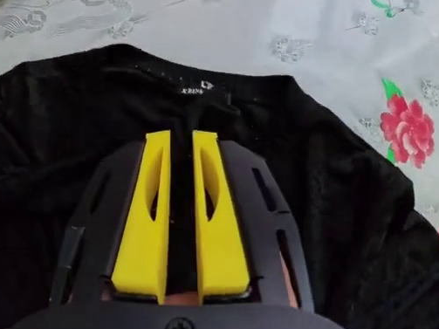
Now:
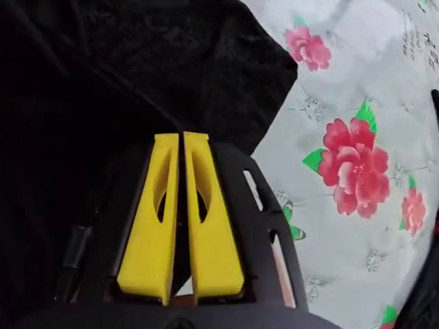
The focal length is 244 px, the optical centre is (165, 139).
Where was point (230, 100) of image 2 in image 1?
[336, 272]
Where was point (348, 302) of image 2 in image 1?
out of view
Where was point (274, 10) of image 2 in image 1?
[357, 85]
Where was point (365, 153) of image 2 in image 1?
out of view
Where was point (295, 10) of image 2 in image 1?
[379, 68]
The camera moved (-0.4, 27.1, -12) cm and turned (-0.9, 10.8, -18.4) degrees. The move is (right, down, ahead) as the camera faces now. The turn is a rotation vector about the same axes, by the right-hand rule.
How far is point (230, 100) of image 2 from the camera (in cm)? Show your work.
In image 1: (336, 272)
Lens distortion: too large to triangulate
Depth by eye ~ 38.3 cm
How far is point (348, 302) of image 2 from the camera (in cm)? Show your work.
In image 1: out of view, so can't triangulate
Depth by eye ~ 31.9 cm
